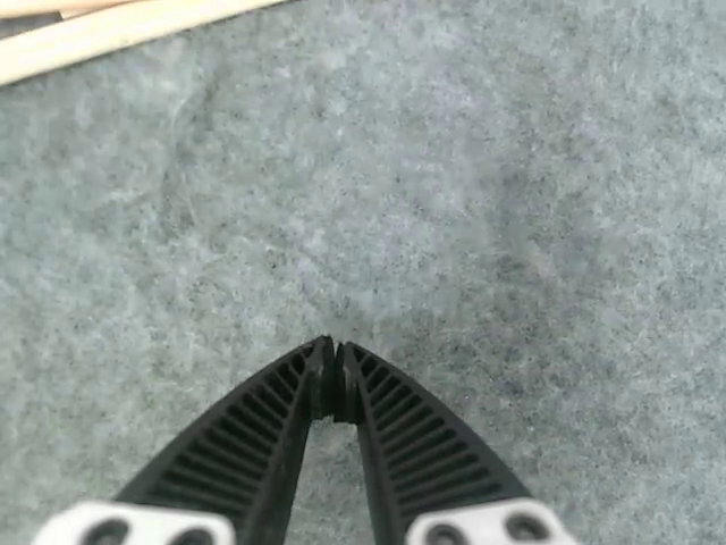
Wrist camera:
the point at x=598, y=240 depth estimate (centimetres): 16.9
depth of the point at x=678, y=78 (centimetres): 18.4
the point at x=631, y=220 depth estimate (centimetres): 17.2
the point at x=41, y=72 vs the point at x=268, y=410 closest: point at x=268, y=410
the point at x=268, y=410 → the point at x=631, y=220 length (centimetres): 13.7
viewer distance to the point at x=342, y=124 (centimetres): 16.0
